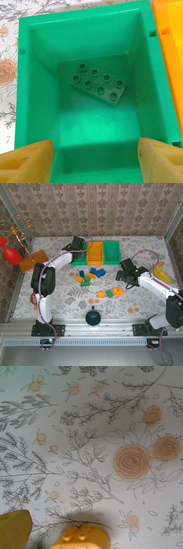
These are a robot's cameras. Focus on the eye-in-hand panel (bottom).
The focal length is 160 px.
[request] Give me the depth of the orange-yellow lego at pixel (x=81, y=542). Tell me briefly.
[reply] About 0.153m.
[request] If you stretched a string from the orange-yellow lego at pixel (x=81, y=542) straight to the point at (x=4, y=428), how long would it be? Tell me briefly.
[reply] 0.158m
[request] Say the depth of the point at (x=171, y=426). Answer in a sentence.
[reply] The point at (x=171, y=426) sits about 0.162m away.
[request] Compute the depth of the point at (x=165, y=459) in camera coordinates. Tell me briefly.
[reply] Roughly 0.164m from the viewpoint.
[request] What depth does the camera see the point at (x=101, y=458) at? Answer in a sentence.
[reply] Its depth is about 0.178m.
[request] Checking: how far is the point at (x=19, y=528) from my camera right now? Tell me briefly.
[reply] Depth: 0.087m.
